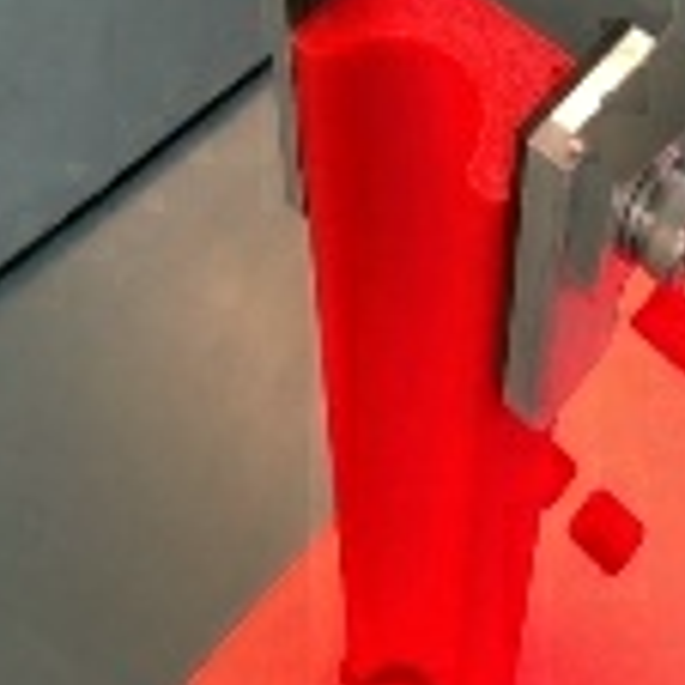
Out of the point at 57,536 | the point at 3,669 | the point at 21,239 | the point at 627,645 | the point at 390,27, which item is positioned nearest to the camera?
the point at 390,27

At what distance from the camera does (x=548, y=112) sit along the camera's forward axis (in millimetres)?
106

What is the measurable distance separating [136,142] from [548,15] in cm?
19.5

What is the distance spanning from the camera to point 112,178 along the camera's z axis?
1.311 ft

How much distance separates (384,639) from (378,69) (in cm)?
10.4

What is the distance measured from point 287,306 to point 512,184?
10.52 inches

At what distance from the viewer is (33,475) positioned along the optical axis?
0.331m

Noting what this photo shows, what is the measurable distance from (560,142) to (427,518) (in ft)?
0.243

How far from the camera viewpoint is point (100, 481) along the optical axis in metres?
0.330

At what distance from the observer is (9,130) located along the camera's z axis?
38.4cm

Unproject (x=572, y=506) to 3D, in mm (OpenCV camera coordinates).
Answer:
(67, 36, 271)

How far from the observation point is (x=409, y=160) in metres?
0.133

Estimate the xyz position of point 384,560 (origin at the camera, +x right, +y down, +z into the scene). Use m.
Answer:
(0.008, 0.032, 0.183)

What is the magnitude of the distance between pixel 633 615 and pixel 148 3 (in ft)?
0.940

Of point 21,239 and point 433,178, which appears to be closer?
point 433,178

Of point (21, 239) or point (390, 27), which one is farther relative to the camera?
point (21, 239)

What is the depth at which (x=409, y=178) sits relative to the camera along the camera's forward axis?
13.4 cm

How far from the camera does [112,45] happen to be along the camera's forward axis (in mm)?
410

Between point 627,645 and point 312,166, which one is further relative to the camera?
point 627,645

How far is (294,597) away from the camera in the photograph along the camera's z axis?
0.255m

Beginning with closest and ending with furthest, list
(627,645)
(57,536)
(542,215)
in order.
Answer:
(542,215) < (627,645) < (57,536)

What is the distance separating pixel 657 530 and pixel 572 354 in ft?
0.538

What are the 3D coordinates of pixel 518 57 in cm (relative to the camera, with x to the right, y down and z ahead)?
(2.2, -2.7, 12.2)
